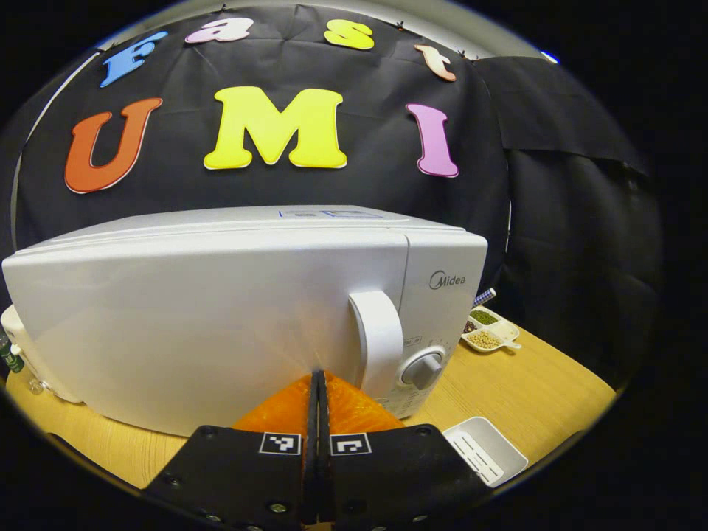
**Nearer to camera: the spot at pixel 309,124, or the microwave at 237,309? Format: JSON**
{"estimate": "microwave at 237,309"}

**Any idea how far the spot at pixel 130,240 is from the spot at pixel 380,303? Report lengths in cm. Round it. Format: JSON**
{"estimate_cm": 13}

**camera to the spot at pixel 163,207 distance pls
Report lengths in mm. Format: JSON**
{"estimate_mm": 384}

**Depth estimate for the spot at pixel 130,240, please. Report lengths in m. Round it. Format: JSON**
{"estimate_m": 0.08}

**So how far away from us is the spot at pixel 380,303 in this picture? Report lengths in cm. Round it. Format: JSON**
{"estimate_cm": 12}

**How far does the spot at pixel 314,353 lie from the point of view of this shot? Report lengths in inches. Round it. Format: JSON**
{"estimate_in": 5}

